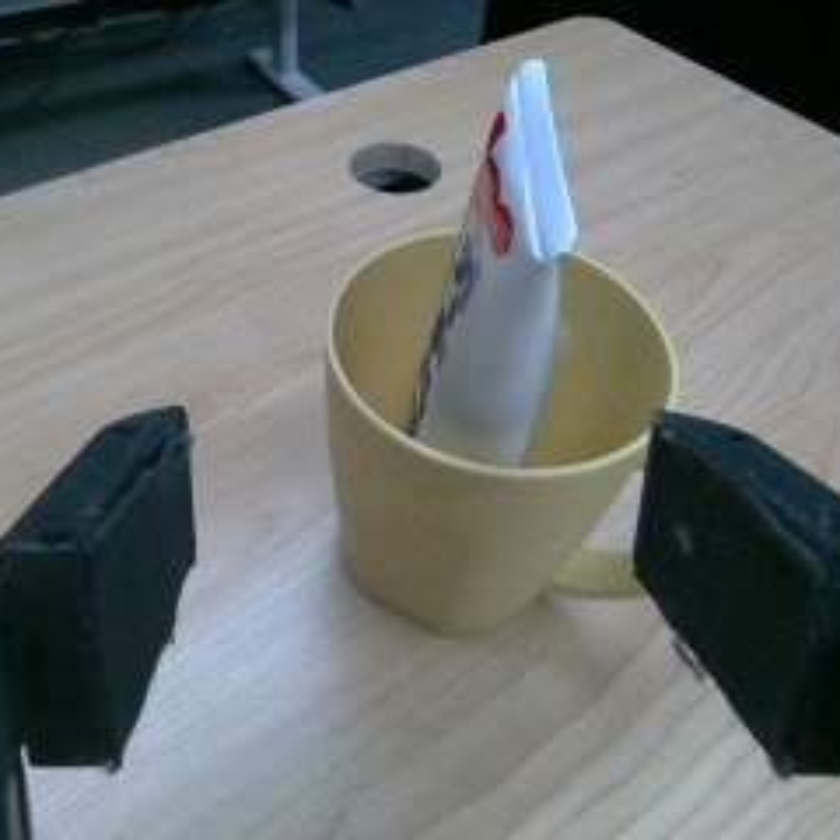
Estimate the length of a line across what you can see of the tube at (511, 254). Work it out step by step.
Real span: about 7.6 cm
Opposite edges: (465, 455), (548, 94)
Span in pixels = sqrt((548 - 465)^2 + (455 - 94)^2) = 370 px
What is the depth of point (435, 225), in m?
0.382
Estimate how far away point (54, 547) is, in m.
0.068
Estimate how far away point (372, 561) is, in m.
0.229
